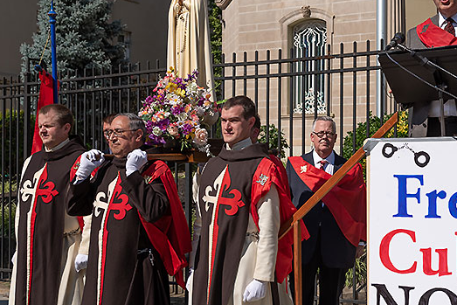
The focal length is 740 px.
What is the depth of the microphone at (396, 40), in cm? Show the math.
Edges: (400, 32), (386, 50)
True span across the line of sight ≈ 10.5 cm
Span in the image = √((400 − 386)² + (50 − 32)²) = 23 px
Depth = focal length × true span ÷ span in the image = 740 × 10.5 ÷ 23 = 337.8 cm
